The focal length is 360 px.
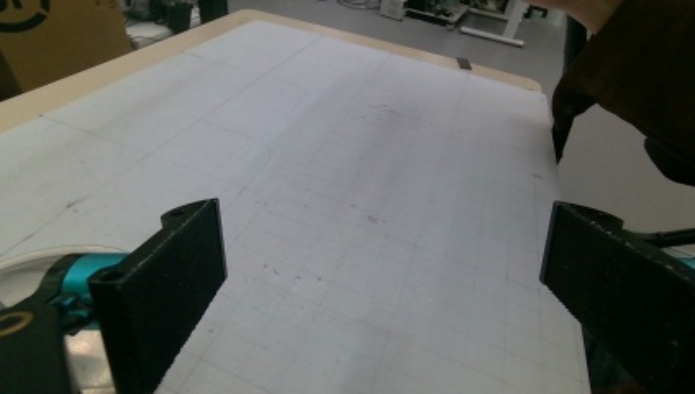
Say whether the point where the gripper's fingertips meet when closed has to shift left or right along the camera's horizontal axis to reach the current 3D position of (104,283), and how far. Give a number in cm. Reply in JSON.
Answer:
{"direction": "left", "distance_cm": 4.9}

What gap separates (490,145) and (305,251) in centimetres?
26.6

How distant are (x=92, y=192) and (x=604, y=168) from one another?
188.1 centimetres

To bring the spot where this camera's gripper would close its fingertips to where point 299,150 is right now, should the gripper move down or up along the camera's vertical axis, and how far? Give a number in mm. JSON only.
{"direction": "up", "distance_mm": 55}

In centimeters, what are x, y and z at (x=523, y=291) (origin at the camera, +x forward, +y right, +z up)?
(26.4, 13.1, -7.0)

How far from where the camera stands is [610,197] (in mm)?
1419

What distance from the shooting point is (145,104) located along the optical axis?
0.387 meters

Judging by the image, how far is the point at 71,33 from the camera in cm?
124.7

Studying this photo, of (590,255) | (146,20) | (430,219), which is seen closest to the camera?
(590,255)

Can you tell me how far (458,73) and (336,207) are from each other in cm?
38.1

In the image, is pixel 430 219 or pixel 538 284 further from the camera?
pixel 430 219

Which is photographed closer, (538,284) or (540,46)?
(538,284)

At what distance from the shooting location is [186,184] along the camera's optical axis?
0.304m

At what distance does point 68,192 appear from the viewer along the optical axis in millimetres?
281

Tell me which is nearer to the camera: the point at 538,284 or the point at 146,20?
the point at 538,284

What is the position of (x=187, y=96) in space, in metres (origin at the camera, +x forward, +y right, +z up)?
(0.412, -0.186, 0.118)

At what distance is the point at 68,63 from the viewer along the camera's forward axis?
1271 mm

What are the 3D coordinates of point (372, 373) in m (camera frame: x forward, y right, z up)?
(0.208, 0.015, -0.103)

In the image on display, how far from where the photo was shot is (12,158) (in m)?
0.302

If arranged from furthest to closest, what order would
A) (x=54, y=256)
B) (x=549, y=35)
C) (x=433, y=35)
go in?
(x=549, y=35), (x=433, y=35), (x=54, y=256)

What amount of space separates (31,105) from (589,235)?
0.498m

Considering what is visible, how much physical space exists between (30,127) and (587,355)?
502 mm

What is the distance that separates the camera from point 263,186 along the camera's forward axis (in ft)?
1.029

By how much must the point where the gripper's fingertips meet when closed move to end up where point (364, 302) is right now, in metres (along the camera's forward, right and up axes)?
(0.127, 0.002, -0.064)

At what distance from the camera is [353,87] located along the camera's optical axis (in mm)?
479

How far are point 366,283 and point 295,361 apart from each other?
0.072 m

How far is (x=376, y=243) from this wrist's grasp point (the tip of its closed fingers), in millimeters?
170
